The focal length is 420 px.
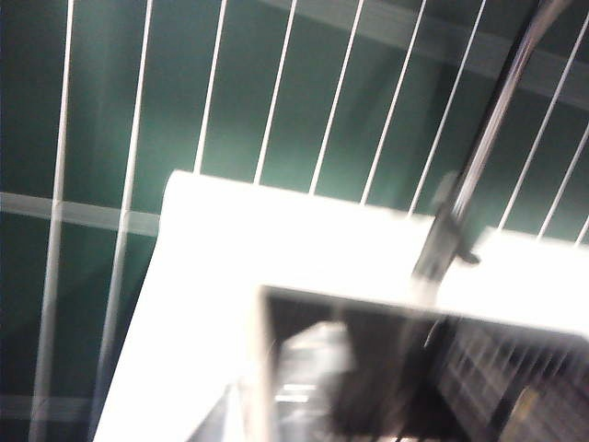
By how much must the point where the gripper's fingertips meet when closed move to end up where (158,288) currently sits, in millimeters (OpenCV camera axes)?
(-125, 25, 298)

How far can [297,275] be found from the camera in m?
0.478

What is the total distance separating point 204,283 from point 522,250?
0.501 m

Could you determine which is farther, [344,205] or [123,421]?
[344,205]

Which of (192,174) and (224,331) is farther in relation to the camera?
(192,174)

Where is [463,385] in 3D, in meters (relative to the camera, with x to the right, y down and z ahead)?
(0.181, 0.183, 0.471)

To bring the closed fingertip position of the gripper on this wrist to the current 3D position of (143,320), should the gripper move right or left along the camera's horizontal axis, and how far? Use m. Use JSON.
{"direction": "left", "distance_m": 0.121}

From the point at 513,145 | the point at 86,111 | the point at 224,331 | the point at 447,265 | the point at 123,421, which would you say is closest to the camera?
the point at 123,421

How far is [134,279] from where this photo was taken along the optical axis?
568 mm

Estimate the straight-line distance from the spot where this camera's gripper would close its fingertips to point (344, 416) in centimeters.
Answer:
48.3

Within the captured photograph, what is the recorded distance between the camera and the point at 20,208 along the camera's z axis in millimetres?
508

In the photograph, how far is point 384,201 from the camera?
594 millimetres

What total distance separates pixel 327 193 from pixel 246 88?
174 millimetres

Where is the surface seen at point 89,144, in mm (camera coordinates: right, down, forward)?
(-250, -92, 495)

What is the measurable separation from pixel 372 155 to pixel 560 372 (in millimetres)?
369

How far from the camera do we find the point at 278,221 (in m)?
0.569

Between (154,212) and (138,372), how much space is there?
0.281 meters

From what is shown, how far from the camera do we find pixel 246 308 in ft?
1.296

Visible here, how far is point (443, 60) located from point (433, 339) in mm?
348

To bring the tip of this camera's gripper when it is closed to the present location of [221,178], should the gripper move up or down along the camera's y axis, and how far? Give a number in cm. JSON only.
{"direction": "up", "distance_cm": 9.5}

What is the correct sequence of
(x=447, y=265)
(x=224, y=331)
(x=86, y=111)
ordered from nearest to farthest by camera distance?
(x=224, y=331) < (x=86, y=111) < (x=447, y=265)

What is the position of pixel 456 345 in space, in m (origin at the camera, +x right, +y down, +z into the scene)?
(0.179, 0.144, 0.488)

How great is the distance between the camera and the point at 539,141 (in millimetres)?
603

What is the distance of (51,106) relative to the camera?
0.471m

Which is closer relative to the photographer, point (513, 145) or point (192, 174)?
point (192, 174)

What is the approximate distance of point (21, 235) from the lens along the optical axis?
0.519m

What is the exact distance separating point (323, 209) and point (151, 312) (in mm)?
288
